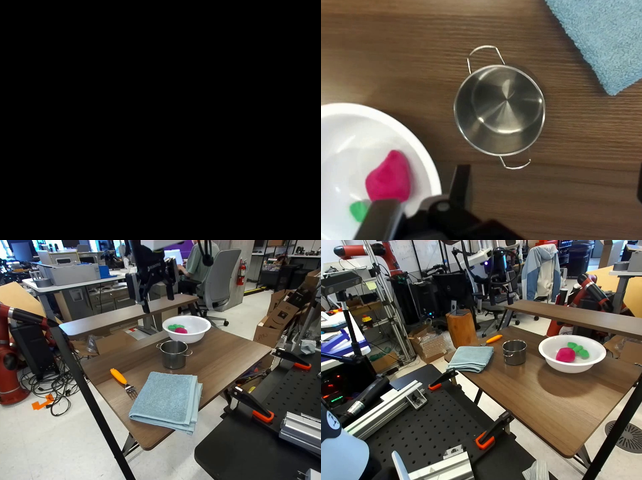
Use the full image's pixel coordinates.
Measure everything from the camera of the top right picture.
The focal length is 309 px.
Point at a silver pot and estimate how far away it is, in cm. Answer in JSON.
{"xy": [499, 110], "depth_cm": 38.2}
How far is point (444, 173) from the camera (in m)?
0.426
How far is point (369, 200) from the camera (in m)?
0.448
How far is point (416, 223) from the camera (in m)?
0.111
